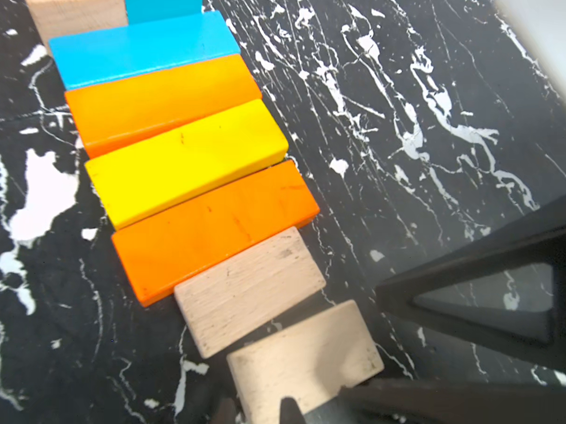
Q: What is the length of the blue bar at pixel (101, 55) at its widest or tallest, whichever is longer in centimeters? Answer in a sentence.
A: It comes to about 8.7 centimetres.
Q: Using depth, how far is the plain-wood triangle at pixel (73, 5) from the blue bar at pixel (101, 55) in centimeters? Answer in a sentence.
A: I get 2.1 centimetres.
